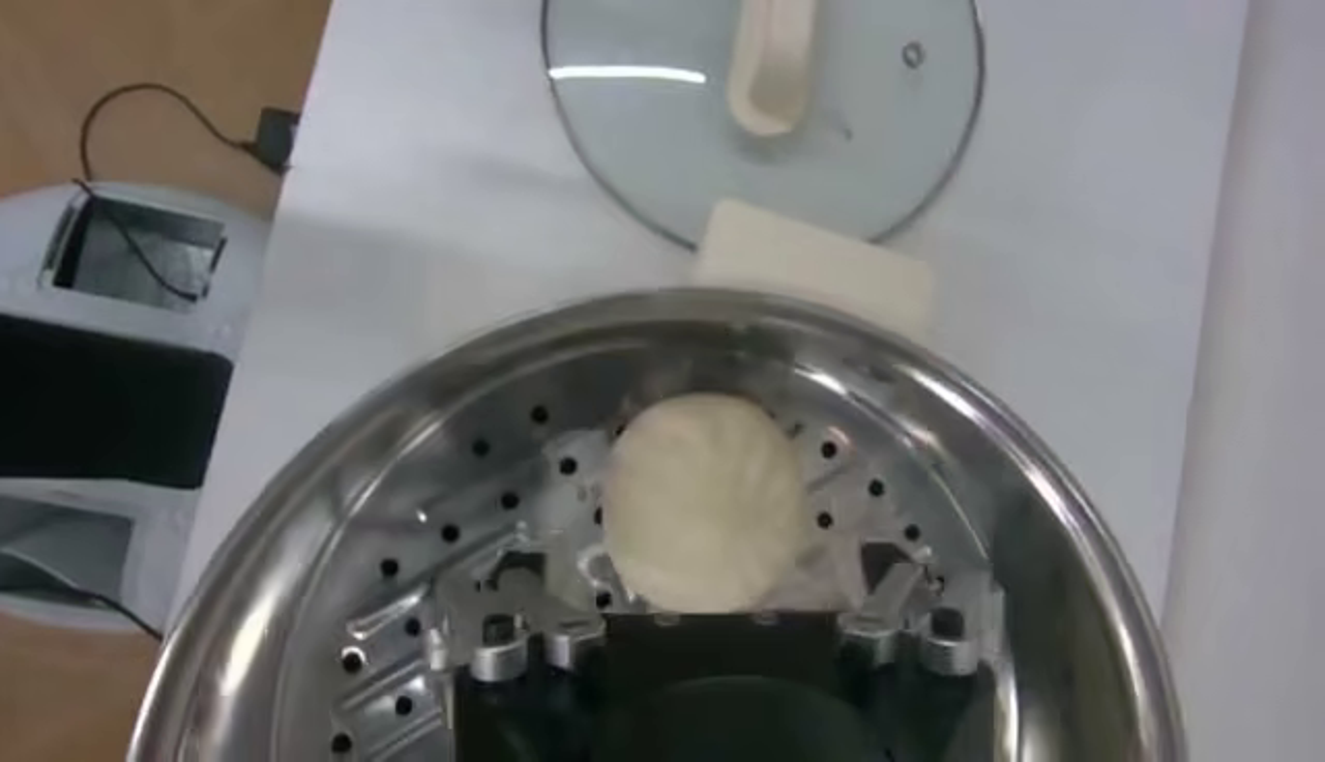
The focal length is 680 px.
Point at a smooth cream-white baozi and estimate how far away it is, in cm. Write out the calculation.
Location: (707, 524)
Edge pixels: (605, 503), (802, 503)
Span in the image = 802 - 605 = 197 px
Real span ≈ 6.6 cm
Depth = focal length × real span / span in the image = 680 × 6.6 / 197 = 22.8 cm
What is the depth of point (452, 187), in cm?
41.3
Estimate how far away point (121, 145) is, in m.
1.086
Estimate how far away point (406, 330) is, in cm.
40.4
